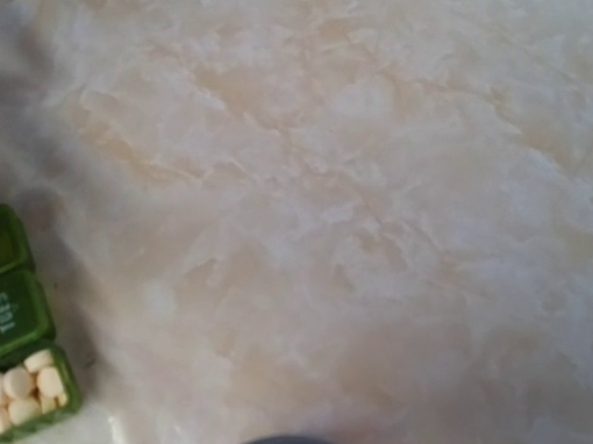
Comparing how far the spot at pixel 501,262 and the spot at pixel 451,1 are from the camera, the farther is the spot at pixel 451,1.
The range from the camera to the spot at pixel 369,231 is 0.238 metres.
Of the pair the spot at pixel 24,301 and the spot at pixel 416,98, the one farther out is the spot at pixel 416,98.
Along the camera's viewing axis, the spot at pixel 314,283 is 0.231 metres out.
The image puts the spot at pixel 118,437 at a depth of 0.212 metres.
